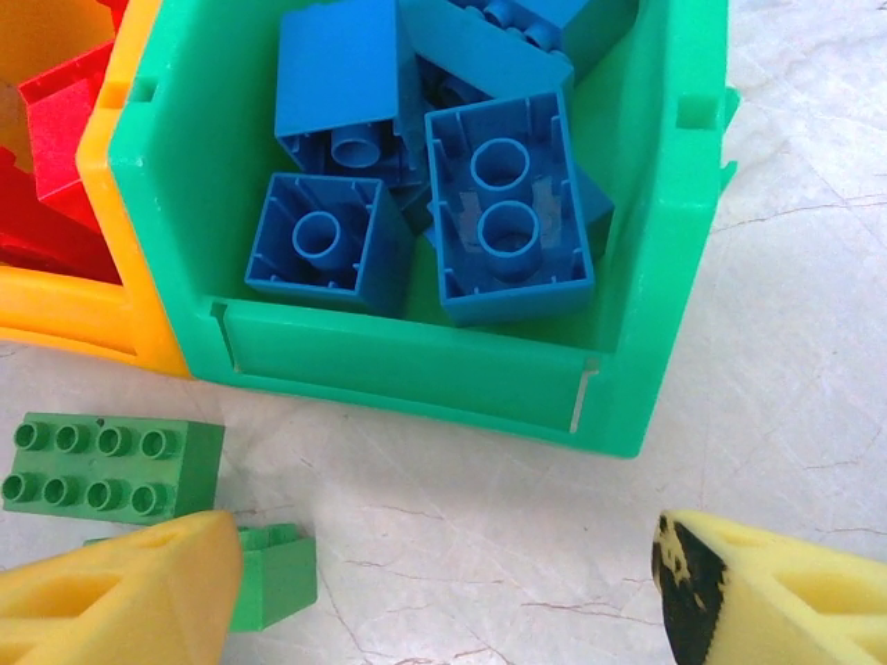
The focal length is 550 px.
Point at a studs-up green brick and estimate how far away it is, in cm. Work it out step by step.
Location: (93, 467)
Edges: (108, 520), (116, 417)
Apparent size = sqrt((116 - 108)^2 + (520 - 417)^2) = 103 px
Physical size ≈ 3.1 cm
Depth = focal length * physical size / apparent size = 550 * 3.1 / 103 = 16.6 cm
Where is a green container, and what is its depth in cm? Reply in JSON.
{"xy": [196, 153], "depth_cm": 12.7}
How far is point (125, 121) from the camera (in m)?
0.117
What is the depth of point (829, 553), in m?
0.072
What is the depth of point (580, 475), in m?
0.155
